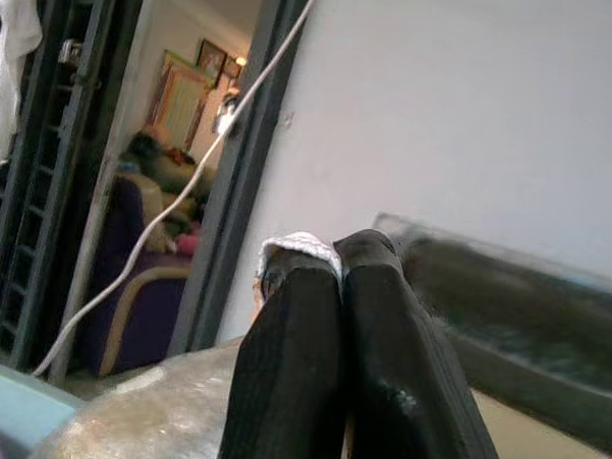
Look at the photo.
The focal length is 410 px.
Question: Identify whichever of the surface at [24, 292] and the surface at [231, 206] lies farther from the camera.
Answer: surface at [24, 292]

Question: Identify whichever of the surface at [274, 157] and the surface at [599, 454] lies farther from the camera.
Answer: surface at [274, 157]

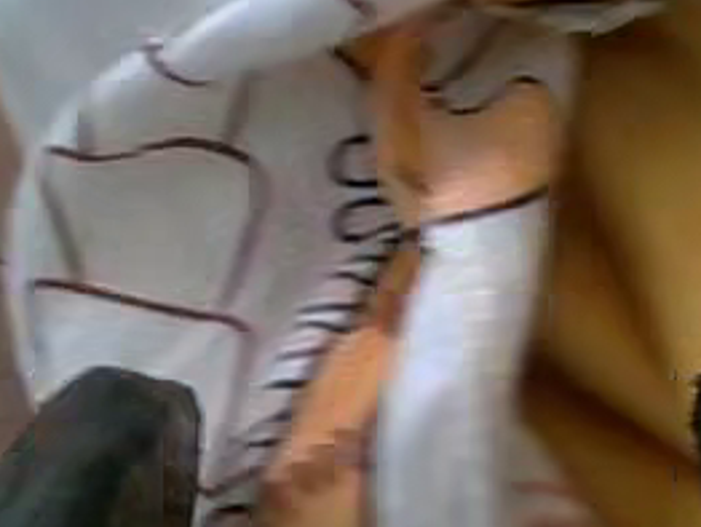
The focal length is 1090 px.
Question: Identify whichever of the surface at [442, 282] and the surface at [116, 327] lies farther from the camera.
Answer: surface at [116, 327]

